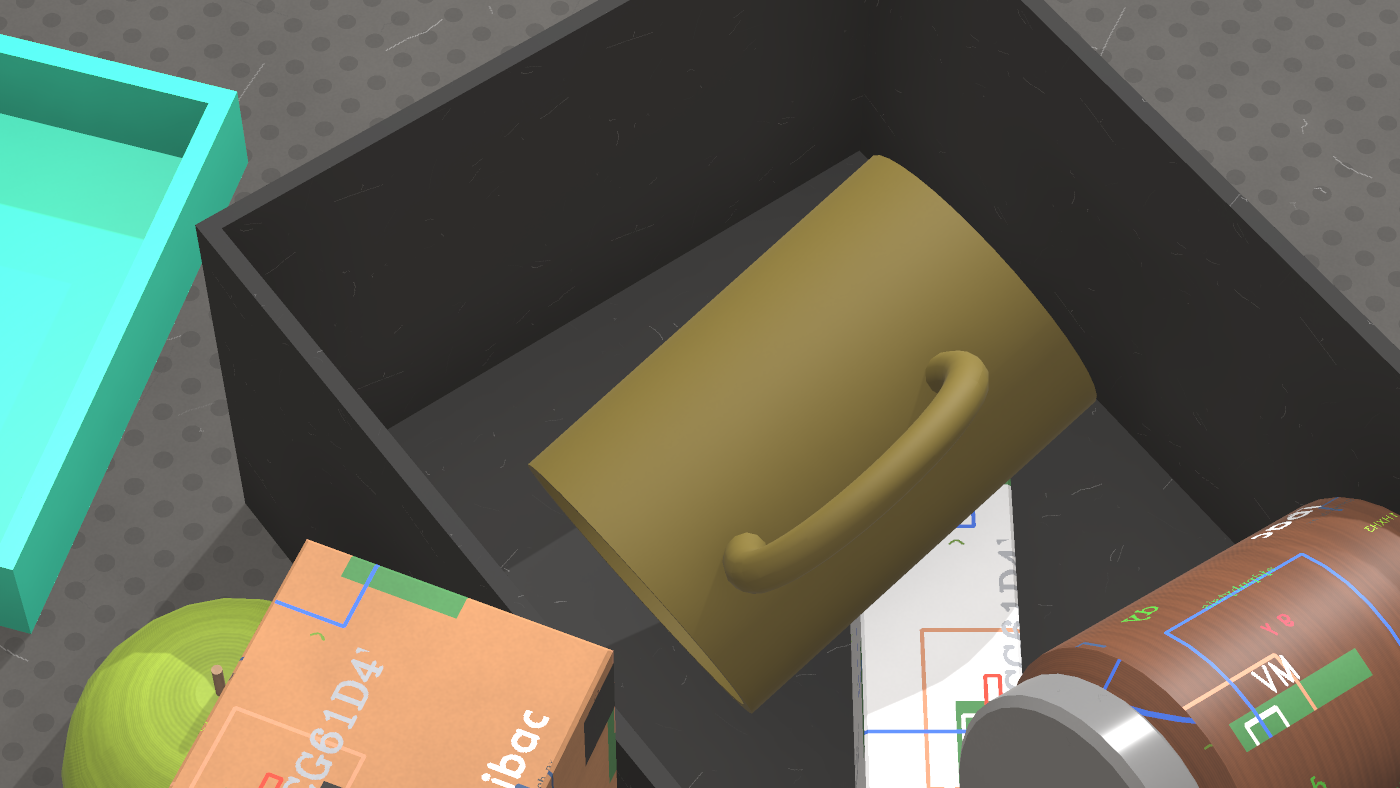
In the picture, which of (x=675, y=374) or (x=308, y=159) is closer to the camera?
(x=675, y=374)

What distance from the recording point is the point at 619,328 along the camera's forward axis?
975mm

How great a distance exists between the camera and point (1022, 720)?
794mm

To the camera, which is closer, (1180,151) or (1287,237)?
(1180,151)

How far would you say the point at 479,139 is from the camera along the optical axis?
34.97 inches

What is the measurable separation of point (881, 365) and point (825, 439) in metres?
0.02

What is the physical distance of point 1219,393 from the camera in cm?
90.5

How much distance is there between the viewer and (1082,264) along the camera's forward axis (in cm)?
93.1

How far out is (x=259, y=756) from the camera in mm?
672

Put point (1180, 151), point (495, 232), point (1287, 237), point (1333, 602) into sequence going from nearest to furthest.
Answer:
point (1333, 602), point (1180, 151), point (495, 232), point (1287, 237)

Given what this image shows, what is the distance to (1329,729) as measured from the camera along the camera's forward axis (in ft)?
2.60

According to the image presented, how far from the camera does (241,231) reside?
0.85 m

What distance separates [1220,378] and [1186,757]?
0.482 ft

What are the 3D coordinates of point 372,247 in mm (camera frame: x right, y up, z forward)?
(-79, 35, 892)

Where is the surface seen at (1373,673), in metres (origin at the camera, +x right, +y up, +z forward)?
(0.146, -0.061, 0.801)

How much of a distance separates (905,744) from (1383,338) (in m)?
0.14

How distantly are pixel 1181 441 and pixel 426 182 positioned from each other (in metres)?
0.20
